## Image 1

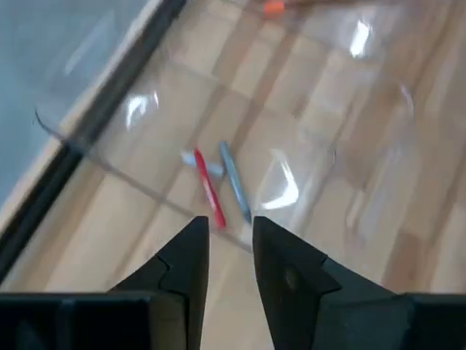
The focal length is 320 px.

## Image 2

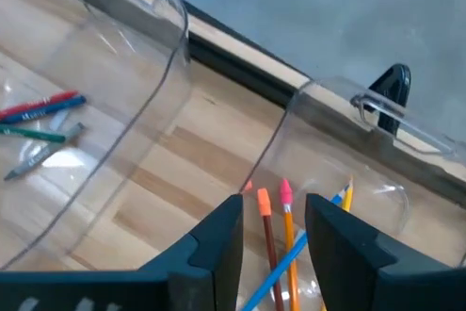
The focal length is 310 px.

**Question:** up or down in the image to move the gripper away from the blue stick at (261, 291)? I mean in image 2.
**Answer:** up

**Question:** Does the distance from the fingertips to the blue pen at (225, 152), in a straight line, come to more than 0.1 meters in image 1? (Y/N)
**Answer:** Y

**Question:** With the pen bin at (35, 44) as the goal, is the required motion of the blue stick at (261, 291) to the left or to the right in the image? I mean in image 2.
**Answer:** left

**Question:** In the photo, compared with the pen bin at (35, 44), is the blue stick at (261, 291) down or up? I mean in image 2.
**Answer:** down

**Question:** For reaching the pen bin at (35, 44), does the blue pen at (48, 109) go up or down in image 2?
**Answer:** up

